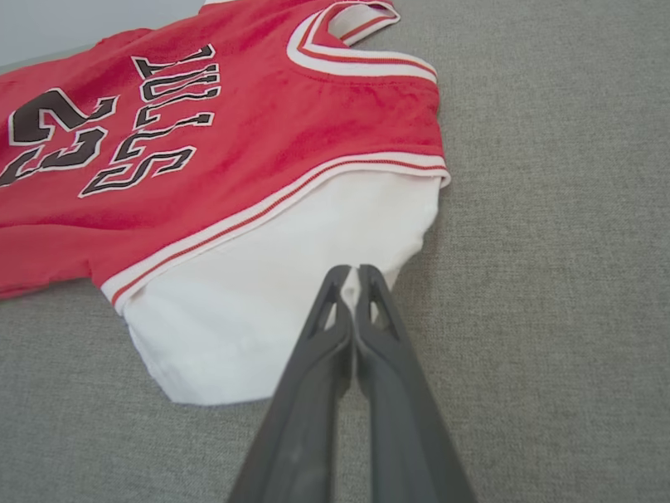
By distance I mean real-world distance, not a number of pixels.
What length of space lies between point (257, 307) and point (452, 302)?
74mm

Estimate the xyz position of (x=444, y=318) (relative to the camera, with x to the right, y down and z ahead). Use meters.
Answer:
(0.042, 0.026, 0.155)

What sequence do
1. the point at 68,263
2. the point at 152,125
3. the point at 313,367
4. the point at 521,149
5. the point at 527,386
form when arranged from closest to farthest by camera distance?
the point at 313,367 < the point at 527,386 < the point at 521,149 < the point at 68,263 < the point at 152,125

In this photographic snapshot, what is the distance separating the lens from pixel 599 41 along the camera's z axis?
21.8 cm

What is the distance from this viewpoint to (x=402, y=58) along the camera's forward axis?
8.28 inches

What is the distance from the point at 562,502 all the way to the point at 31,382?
0.220m

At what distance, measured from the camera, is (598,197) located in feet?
0.529

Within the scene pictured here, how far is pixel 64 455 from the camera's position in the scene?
171 mm

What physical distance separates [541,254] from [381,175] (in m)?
0.072

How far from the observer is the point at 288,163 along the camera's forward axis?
0.192 meters

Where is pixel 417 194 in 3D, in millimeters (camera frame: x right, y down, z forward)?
(34, -24, 167)

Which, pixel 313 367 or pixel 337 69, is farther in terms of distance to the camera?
pixel 337 69

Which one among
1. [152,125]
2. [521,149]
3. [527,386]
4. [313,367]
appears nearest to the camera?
[313,367]

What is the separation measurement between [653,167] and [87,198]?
0.923ft

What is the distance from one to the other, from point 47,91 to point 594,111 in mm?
348

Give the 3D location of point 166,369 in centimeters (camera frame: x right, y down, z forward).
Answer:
(-6.2, 4.3, 15.5)

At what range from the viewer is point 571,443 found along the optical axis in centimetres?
12.4

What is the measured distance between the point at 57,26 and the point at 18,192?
54.6cm

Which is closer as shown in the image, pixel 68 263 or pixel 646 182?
pixel 646 182

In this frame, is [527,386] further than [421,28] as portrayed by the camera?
No

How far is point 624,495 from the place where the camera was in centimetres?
11.3

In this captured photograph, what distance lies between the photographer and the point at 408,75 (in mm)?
205

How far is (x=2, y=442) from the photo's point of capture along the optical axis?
0.183 metres
